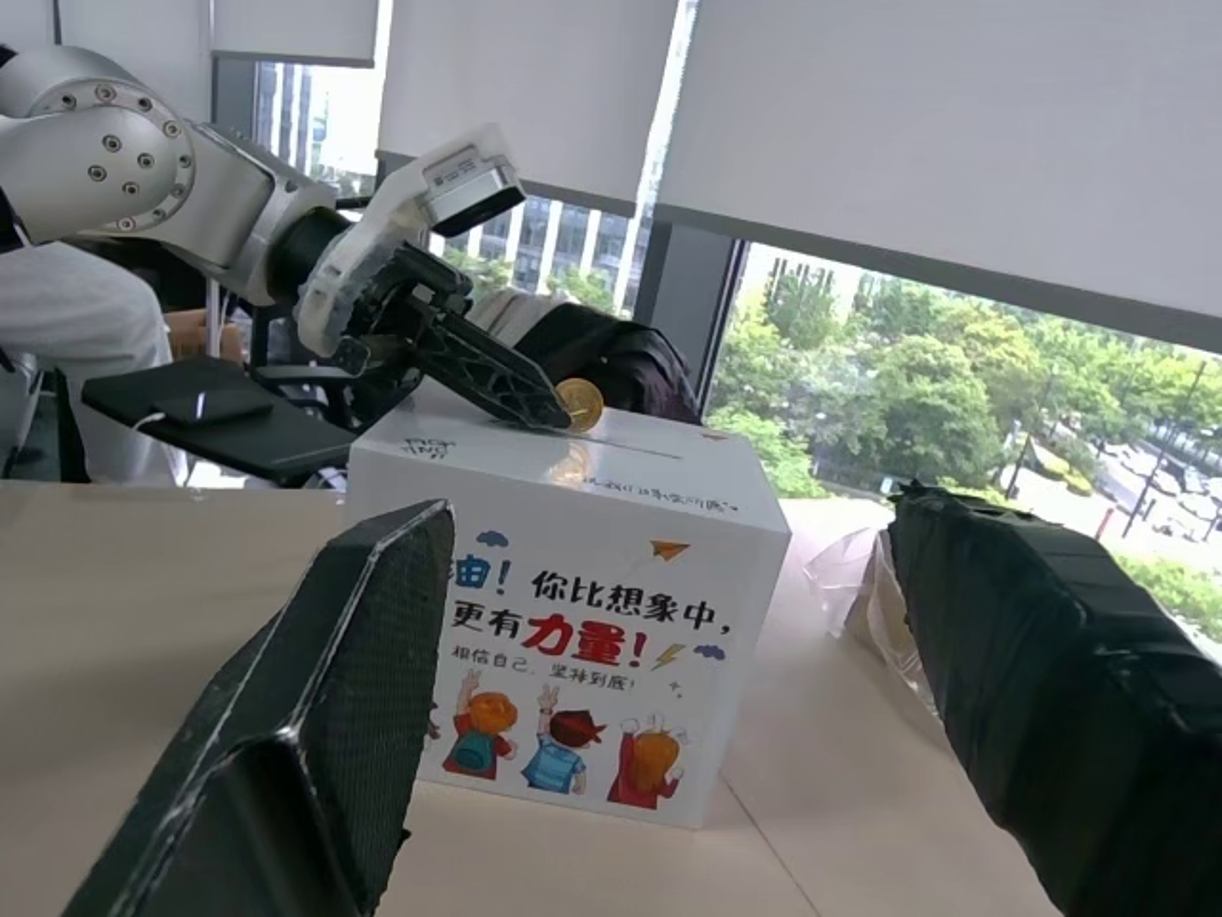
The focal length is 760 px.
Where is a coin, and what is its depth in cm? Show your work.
Location: (579, 392)
Endpoints: (574, 379), (590, 428)
Apparent size = sqrt((590 - 574)**2 + (428 - 379)**2) = 52 px
Physical size ~ 2.4 cm
Depth = focal length * physical size / apparent size = 760 * 2.4 / 52 = 35.1 cm
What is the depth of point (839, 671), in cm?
47.6
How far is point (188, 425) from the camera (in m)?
0.85
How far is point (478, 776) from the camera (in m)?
0.32
